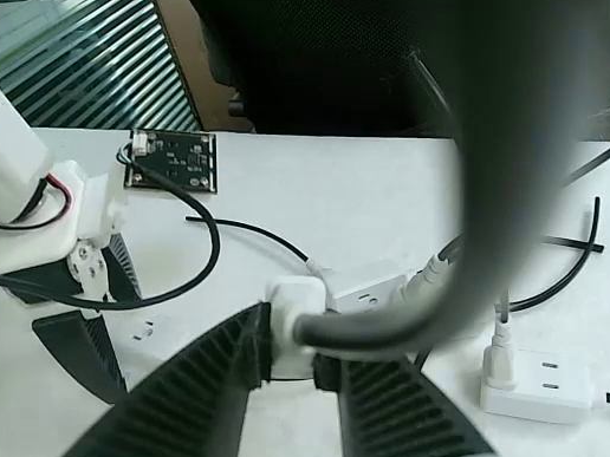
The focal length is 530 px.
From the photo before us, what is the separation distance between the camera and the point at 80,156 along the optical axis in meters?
0.527

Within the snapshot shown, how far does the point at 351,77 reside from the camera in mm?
572

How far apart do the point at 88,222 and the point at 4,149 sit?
0.044 meters

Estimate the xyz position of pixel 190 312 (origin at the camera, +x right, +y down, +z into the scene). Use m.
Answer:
(-0.075, 0.055, 0.350)

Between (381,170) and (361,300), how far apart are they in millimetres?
150

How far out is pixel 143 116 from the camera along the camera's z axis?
107.1 cm

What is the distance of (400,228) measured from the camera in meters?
0.374

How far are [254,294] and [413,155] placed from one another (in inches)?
7.10

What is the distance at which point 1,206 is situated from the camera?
0.226 metres

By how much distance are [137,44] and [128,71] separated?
2.30 inches

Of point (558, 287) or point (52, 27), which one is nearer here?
point (558, 287)

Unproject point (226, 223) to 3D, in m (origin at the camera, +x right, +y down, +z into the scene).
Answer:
(-0.060, -0.004, 0.408)

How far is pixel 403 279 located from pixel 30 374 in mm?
238

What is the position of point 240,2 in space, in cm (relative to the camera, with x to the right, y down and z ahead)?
(-6.6, -23.1, 55.4)

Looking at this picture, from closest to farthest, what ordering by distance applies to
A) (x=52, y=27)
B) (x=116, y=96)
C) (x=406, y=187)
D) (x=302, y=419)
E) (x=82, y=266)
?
(x=82, y=266) → (x=302, y=419) → (x=406, y=187) → (x=52, y=27) → (x=116, y=96)

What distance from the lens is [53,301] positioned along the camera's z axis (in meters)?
0.245

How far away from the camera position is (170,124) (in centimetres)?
113.7

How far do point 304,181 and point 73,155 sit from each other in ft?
0.816

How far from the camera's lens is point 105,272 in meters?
0.262

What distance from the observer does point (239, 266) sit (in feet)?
1.228

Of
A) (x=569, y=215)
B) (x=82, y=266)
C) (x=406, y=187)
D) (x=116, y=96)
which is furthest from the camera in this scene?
(x=116, y=96)

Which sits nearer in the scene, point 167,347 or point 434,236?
point 167,347
